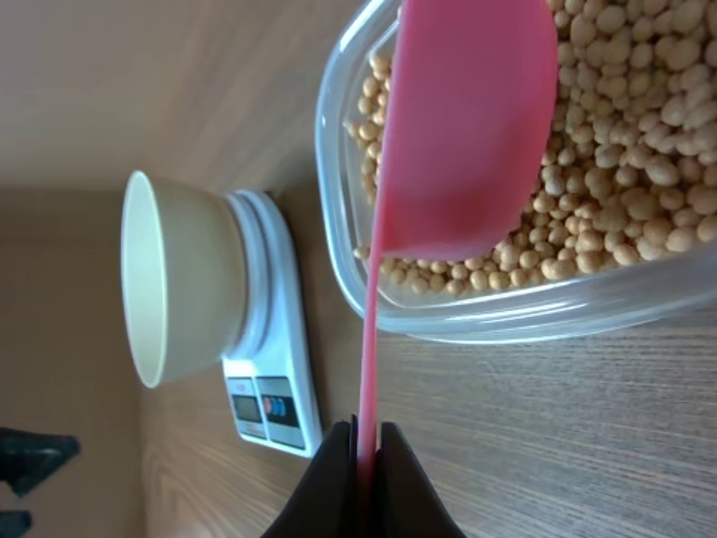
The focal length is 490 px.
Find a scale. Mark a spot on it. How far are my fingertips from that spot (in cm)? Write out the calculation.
Where the fingertips would meet: pixel (365, 446), depth: about 9.5 cm
Scale: pixel (268, 372), depth: about 38.5 cm
Ahead = object depth - fingertip depth = 38.5 - 9.5 = 29.0 cm
Right of the fingertips: about -7.8 cm
Down from the fingertips: about 4.8 cm
Total distance = sqrt(ahead^2 + right^2 + down^2) = sqrt(29.0^2 + (-7.8)^2 + 4.8^2) = 30.4 cm
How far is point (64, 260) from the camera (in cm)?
102.4
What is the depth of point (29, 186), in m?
0.987
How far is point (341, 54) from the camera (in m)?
0.181
